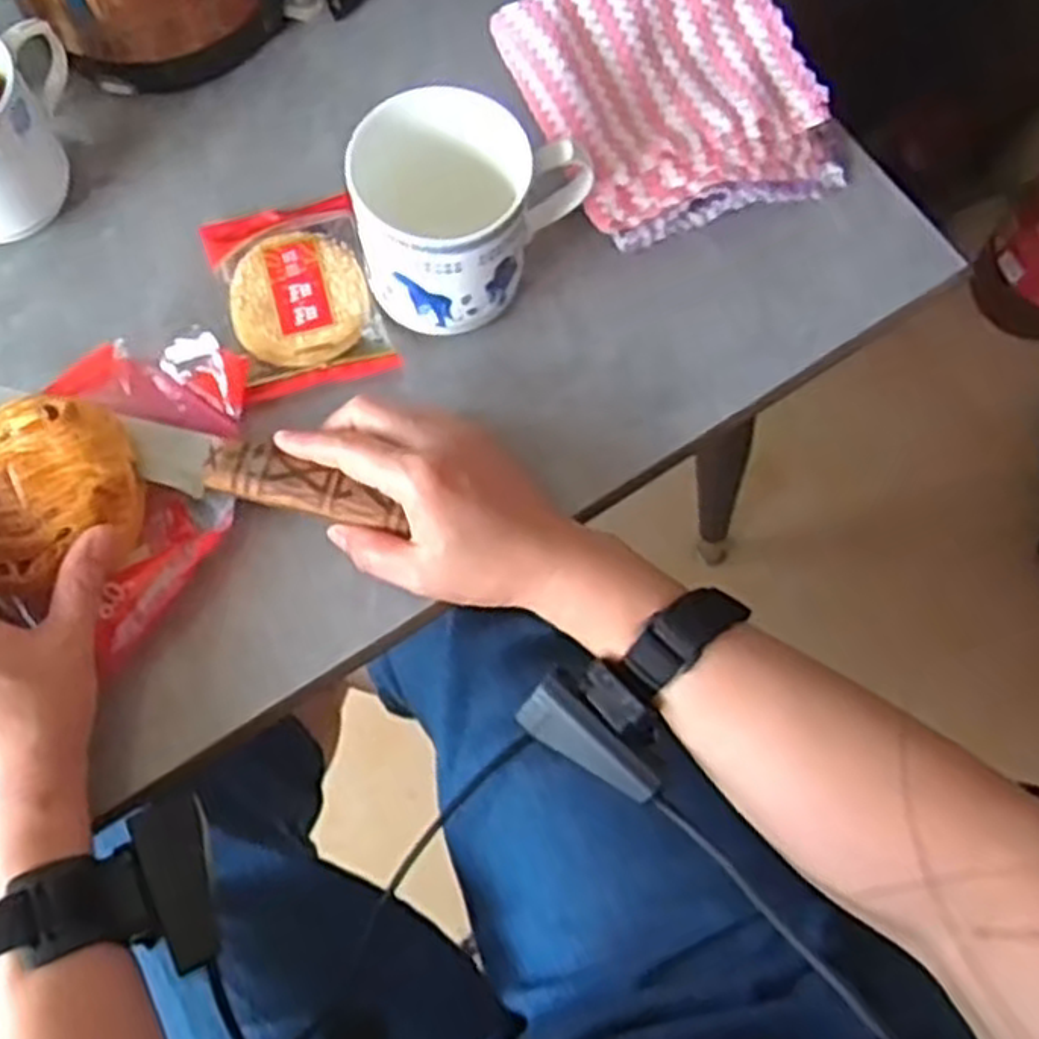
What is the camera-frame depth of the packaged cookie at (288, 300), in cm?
53.4
